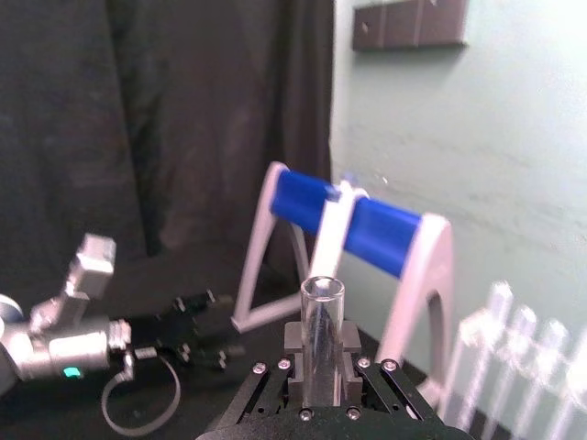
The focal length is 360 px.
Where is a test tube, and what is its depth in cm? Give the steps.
Pixel: (321, 353)
Opposite edges: (302, 341), (341, 341)
Span in the image = 341 - 302 = 39 px
Real span ~ 1.5 cm
Distance = focal length * real span / span in the image = 360 * 1.5 / 39 = 13.8 cm
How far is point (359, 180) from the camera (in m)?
0.943
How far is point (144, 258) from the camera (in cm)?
82.5
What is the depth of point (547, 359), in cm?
29.9
